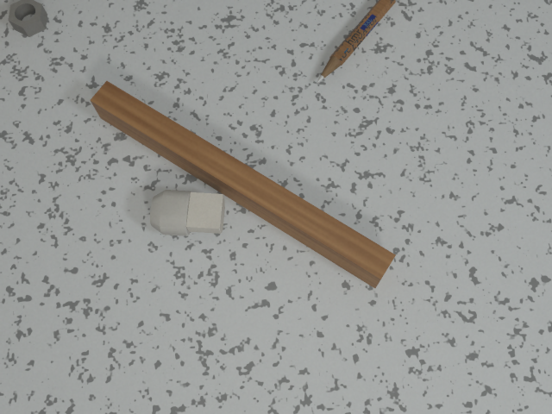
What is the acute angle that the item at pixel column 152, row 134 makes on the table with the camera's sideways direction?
33 degrees
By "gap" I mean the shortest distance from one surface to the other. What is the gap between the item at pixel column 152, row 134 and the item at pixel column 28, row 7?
0.07 m
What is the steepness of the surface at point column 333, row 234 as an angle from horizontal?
0 degrees
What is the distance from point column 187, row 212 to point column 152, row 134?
0.05 m
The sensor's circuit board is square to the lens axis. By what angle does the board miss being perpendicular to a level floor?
70 degrees
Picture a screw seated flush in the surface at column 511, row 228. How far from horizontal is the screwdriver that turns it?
90 degrees
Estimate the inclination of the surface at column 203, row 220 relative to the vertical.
90 degrees
